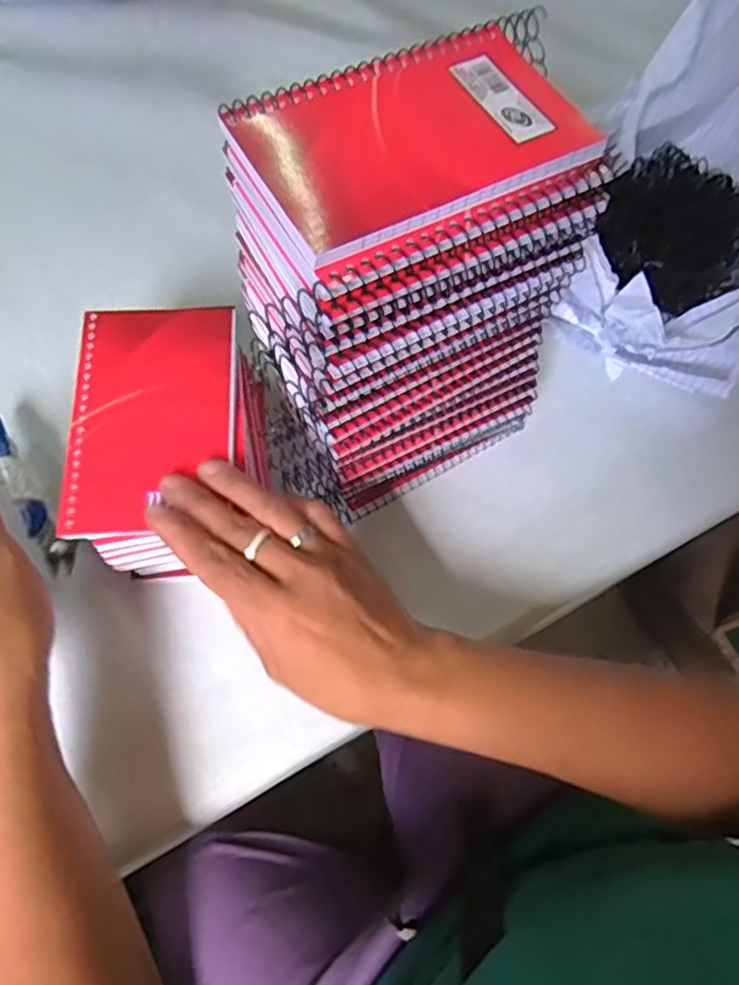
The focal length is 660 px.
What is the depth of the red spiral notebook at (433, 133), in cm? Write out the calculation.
Edges: (277, 216), (561, 93)
Actual size ≈ 12.0 cm
Apparent size = √((561 − 277)² + (216 − 93)²) = 309 px
Depth = focal length × actual size / apparent size = 660 × 12.0 / 309 = 25.6 cm
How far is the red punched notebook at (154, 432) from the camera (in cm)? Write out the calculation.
Edges: (145, 310), (145, 532)
Actual size ≈ 11.5 cm
Apparent size = 532 − 310 = 222 px
Depth = focal length × actual size / apparent size = 660 × 11.5 / 222 = 34.2 cm
